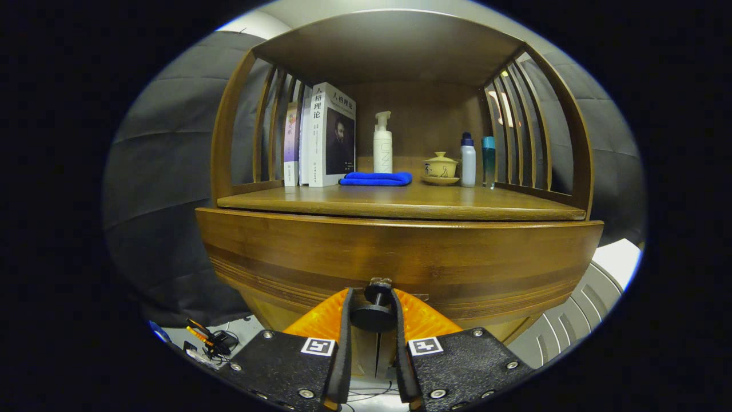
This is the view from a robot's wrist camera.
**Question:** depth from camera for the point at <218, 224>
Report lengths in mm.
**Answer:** 185 mm

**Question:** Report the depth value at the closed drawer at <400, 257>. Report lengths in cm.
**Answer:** 13.6 cm

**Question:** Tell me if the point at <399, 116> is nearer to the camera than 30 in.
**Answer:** Yes

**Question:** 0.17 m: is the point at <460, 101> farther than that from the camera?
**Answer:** Yes

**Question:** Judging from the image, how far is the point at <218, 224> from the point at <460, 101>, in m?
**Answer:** 0.645 m

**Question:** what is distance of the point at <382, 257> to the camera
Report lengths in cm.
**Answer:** 13.9 cm

